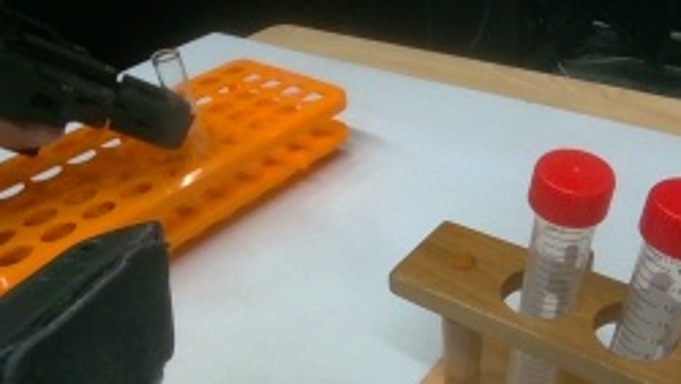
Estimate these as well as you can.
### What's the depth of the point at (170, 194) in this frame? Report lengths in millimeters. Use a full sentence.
The distance between the lens and the point at (170, 194) is 334 mm.

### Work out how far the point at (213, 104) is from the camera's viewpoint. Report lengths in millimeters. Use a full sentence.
The camera sees the point at (213, 104) at a depth of 421 mm.

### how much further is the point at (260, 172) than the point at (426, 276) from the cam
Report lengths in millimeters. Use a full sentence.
Taking the point at (426, 276) as the reference, the point at (260, 172) is farther away by 197 mm.

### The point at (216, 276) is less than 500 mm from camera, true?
yep

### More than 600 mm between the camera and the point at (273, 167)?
nope

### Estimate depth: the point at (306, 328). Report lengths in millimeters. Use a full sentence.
The range from the camera to the point at (306, 328) is 295 mm.

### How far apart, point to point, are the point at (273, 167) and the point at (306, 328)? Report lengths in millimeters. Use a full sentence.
The Euclidean distance from the point at (273, 167) to the point at (306, 328) measures 130 mm.

